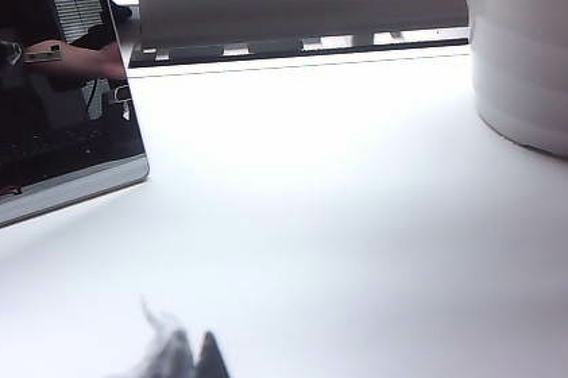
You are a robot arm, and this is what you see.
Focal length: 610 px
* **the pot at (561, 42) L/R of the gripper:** right
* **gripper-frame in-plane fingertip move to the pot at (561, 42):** 0.166 m to the right, then 0.042 m down
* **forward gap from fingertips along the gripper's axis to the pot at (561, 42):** 0.229 m
